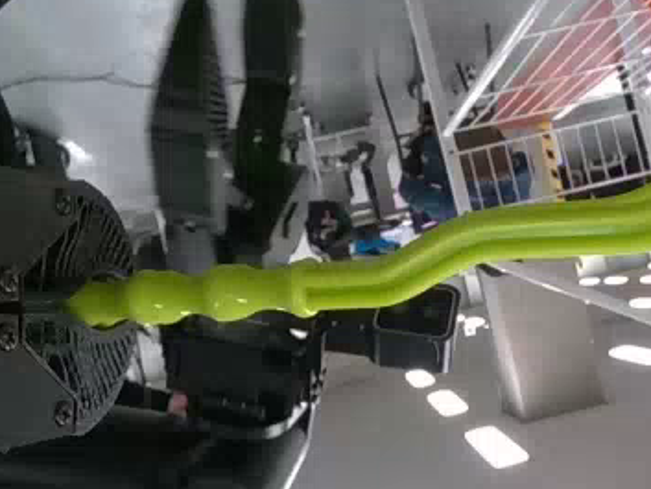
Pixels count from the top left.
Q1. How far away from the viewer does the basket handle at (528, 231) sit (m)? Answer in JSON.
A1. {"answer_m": 0.151}

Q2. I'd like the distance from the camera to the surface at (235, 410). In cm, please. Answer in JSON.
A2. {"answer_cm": 42.1}

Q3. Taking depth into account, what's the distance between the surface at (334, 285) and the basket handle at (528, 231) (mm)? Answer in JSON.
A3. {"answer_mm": 44}

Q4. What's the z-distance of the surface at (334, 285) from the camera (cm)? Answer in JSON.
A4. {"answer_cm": 16.2}

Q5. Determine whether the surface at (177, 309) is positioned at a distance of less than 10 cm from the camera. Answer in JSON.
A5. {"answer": false}

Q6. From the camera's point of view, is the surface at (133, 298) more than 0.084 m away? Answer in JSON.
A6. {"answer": true}

